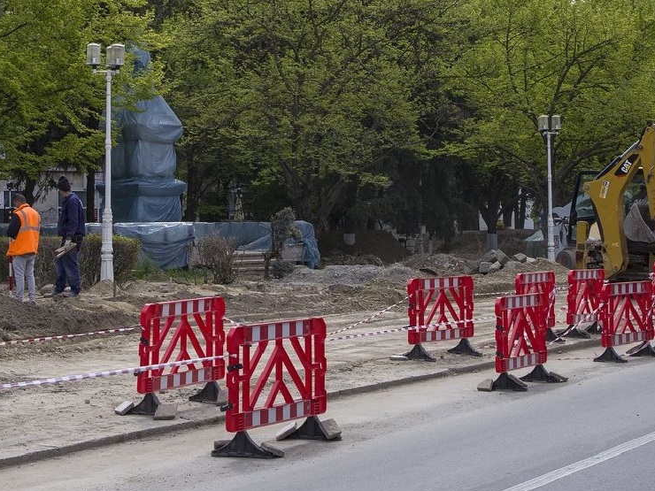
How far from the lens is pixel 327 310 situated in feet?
75.0

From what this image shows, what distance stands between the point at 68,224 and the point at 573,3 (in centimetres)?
3097

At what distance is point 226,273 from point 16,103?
30.6 ft

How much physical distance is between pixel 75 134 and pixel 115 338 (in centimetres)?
2094

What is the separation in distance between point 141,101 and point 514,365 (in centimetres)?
2694

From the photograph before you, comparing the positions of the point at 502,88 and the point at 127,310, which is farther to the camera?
the point at 502,88

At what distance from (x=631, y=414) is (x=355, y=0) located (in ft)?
104

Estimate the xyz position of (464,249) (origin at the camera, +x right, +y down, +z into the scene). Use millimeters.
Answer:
(7138, 183, 56776)

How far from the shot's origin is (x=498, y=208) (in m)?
61.9

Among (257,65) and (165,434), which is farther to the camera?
(257,65)

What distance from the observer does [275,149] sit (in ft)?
135

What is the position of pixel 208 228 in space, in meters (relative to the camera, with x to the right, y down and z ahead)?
(-4.05, -0.57, 36.62)

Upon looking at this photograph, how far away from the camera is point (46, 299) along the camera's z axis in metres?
19.0

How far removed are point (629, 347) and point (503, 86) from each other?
91.8 ft

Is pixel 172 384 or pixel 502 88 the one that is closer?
pixel 172 384

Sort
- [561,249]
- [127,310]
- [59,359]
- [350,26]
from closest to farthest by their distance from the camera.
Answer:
[59,359] < [127,310] < [561,249] < [350,26]

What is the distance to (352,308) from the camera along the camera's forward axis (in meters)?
23.7

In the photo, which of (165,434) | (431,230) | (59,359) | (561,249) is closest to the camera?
(165,434)

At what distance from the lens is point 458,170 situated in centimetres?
5361

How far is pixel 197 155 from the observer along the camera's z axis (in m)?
46.0

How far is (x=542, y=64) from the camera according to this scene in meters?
44.3

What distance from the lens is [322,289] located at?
85.8 feet

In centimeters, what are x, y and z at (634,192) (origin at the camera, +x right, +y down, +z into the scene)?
(696, -121, 2479)
